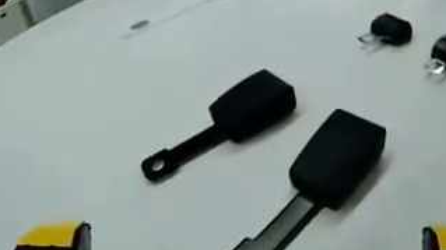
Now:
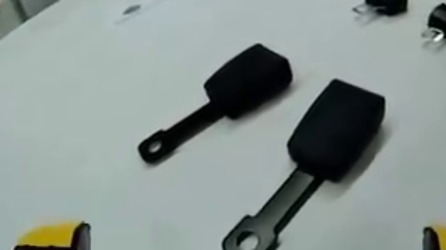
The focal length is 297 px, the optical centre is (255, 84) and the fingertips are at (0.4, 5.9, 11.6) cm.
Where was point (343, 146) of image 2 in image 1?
[343, 175]
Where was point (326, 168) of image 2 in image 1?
[326, 195]
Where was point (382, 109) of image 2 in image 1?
[383, 140]
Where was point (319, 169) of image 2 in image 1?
[319, 196]
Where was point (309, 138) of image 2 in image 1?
[310, 166]
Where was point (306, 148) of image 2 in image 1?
[307, 175]
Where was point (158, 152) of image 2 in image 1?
[161, 171]
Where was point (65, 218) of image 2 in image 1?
[65, 219]
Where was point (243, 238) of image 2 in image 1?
out of view
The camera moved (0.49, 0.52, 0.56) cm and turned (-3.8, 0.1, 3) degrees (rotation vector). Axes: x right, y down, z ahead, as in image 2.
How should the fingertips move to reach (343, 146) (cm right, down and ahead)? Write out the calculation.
Same point in image 1: (343, 175)
Lens distortion: small
Without the rotation = (343, 175) rotated by (3.8, -0.1, -3) degrees = (345, 149)
Disparity in y = 149 - 146 = 3 px, too small to triangulate
Depth ~ 19.5 cm
Right of the camera ~ 6.0 cm
Down from the camera ~ 4.3 cm
From the fingertips = (right, down, depth) - fingertips = (6.0, 4.3, 19.5) - (0.4, 5.9, 11.6) = (5.6, -1.6, 7.9) cm
Would closing now pinch that exact spot? no
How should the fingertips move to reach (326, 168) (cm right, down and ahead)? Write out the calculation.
Same point in image 1: (326, 195)
Lens distortion: too large to triangulate
Depth ~ 19.1 cm
Right of the camera ~ 4.8 cm
Down from the camera ~ 5.7 cm
From the fingertips = (right, down, depth) - fingertips = (4.8, 5.7, 19.1) - (0.4, 5.9, 11.6) = (4.4, -0.2, 7.5) cm
Would closing now pinch that exact spot? no
